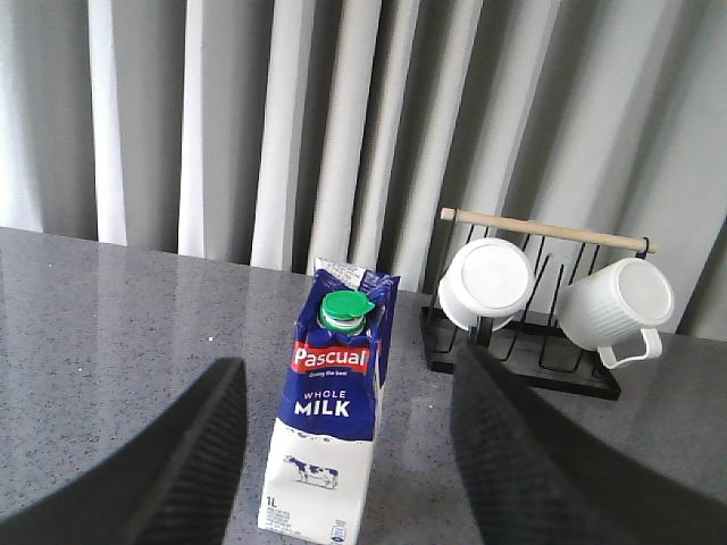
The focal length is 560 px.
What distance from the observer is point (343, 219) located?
78.5 centimetres

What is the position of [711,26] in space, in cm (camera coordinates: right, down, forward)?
(42.5, -27.0, 68.5)

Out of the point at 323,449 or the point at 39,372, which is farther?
the point at 39,372

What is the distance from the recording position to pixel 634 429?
0.613 meters

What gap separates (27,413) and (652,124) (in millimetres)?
788

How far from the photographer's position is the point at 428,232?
794mm

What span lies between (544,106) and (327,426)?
548mm

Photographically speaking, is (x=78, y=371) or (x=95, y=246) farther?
(x=95, y=246)

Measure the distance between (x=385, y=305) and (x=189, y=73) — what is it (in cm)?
48.1

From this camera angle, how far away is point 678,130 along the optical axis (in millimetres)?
742

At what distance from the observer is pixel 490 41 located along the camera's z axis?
2.269ft

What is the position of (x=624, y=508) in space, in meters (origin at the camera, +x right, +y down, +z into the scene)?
(0.030, 0.030, 0.065)

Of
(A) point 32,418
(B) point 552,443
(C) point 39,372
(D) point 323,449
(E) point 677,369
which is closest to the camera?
(B) point 552,443

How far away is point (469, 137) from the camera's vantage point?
74.7 cm

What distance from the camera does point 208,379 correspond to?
100mm

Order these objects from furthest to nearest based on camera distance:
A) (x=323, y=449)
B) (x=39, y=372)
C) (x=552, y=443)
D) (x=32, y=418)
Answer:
(x=39, y=372)
(x=32, y=418)
(x=323, y=449)
(x=552, y=443)

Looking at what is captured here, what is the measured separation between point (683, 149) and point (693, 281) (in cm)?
19.6

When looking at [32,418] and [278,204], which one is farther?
[278,204]

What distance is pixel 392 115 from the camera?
2.340 feet

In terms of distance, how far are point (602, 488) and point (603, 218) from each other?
0.781m

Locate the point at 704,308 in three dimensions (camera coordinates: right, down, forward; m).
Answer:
(0.507, 0.091, 0.837)

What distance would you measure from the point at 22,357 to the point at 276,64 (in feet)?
1.430

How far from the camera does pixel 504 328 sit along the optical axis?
0.762 m
